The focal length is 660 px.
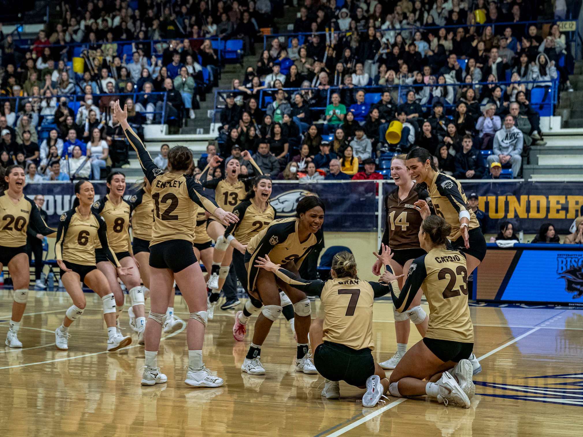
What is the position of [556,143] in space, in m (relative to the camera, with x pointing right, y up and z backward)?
(6.56, 1.87, -16.33)

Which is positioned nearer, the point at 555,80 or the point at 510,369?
the point at 510,369

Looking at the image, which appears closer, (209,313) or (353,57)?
(209,313)

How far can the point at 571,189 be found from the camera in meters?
13.0

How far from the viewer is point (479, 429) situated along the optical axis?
15.2 feet

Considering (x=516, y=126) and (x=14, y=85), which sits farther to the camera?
(x=14, y=85)

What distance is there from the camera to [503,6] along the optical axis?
61.6ft

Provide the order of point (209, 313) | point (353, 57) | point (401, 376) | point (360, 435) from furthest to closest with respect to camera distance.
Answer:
1. point (353, 57)
2. point (209, 313)
3. point (401, 376)
4. point (360, 435)

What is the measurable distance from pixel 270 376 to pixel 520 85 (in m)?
12.1

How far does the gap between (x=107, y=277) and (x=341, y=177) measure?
7280mm

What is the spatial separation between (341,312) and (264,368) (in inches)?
60.9

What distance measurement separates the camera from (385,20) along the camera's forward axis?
1988 centimetres

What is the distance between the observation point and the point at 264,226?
9.18 metres

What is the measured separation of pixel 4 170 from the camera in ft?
28.4

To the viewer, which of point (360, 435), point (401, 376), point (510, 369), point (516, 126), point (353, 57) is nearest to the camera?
point (360, 435)

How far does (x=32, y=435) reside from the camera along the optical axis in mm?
4432

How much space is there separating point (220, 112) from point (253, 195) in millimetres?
9968

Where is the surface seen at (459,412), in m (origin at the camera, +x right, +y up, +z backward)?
(1.29, -1.49, -5.06)

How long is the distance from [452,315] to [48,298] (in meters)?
10.3

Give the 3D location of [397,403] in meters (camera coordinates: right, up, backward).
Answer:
(0.86, -1.50, -5.32)

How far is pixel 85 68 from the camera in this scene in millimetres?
21605

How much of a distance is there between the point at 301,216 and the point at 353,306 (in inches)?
43.2

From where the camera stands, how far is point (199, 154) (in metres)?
18.3
